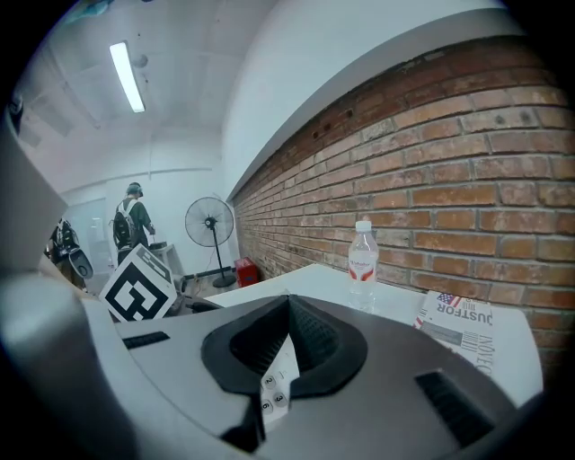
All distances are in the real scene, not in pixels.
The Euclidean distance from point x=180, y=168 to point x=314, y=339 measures 313.5 cm.
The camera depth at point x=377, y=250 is 25.7 cm.
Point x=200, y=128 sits 215.8 cm from the camera.
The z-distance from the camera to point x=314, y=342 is 6.9 cm.
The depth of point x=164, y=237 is 196.6 cm.
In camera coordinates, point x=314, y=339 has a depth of 7.0 cm.
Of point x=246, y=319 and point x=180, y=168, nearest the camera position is point x=246, y=319.
